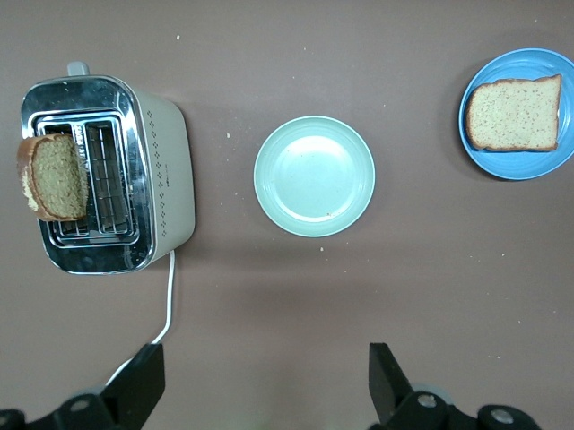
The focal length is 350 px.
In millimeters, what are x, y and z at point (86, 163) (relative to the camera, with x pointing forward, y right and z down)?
(427, -252, -69)

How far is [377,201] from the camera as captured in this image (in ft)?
1.957

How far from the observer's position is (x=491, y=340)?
0.625 metres

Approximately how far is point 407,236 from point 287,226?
0.210m

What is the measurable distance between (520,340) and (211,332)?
56.5 centimetres

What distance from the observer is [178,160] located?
20.91 inches

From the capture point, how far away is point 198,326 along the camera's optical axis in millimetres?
650

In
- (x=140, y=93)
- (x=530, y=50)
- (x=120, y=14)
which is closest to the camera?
(x=140, y=93)

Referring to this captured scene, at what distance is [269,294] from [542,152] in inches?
20.24

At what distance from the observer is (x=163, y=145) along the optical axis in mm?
482

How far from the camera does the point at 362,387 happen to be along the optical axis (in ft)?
2.139

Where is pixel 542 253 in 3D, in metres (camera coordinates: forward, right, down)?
(0.595, 0.436, 0.061)

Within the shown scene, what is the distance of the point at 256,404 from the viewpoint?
0.670 meters

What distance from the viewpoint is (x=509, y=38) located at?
1.792 ft

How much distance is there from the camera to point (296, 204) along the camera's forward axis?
1.957 feet

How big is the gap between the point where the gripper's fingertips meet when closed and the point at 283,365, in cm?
53.5

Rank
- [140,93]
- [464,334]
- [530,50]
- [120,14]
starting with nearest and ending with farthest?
[140,93] < [530,50] < [120,14] < [464,334]

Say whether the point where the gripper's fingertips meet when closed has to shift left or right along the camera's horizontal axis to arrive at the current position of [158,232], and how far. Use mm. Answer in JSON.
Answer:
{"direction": "left", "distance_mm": 163}

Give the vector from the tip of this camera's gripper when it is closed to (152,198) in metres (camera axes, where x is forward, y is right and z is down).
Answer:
(0.279, -0.165, -0.089)

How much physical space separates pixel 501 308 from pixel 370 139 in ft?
1.254

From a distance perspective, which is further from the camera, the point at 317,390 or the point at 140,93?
the point at 317,390

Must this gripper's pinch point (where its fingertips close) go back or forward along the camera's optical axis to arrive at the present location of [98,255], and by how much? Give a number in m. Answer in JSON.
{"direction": "forward", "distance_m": 0.281}

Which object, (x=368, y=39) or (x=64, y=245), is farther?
(x=368, y=39)

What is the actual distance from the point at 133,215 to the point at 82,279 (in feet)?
1.013

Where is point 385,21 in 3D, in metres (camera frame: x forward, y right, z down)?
(0.552, 0.153, -0.316)

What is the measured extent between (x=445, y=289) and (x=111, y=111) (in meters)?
0.589

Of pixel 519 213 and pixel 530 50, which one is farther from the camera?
pixel 519 213
